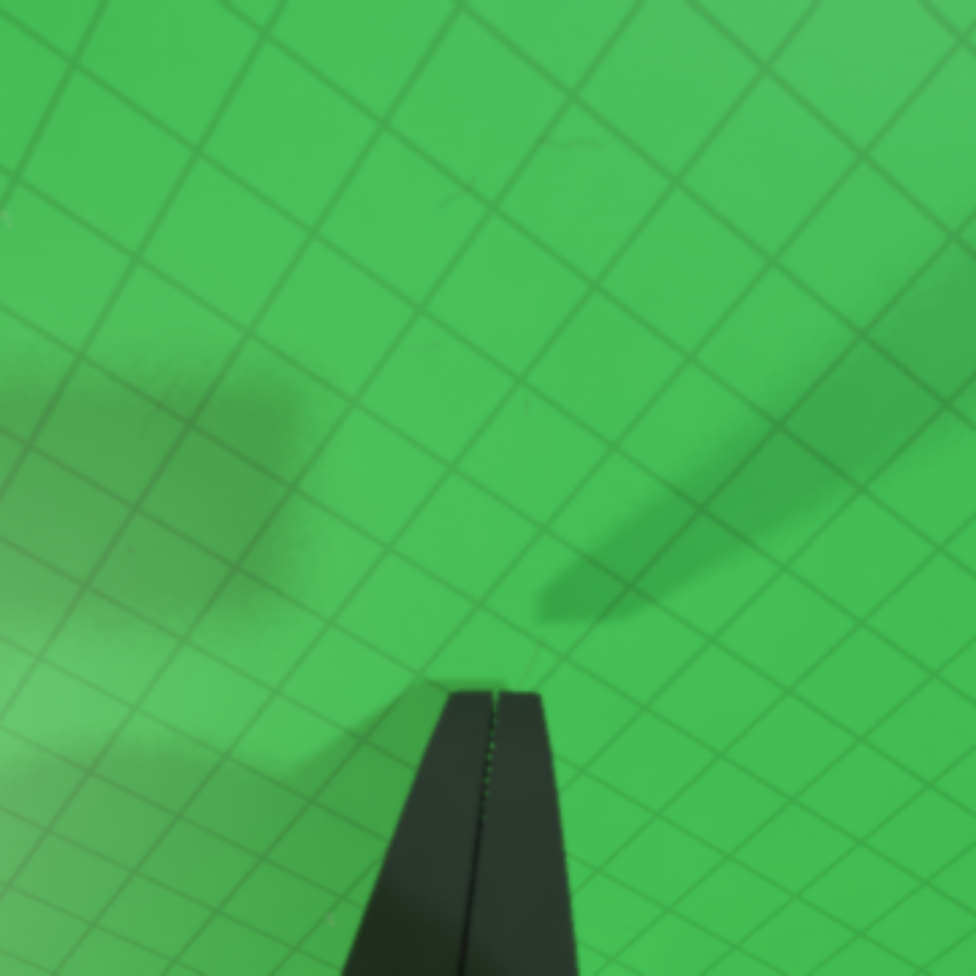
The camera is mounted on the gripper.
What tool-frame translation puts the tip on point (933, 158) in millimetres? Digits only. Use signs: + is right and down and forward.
(54, -73, 11)

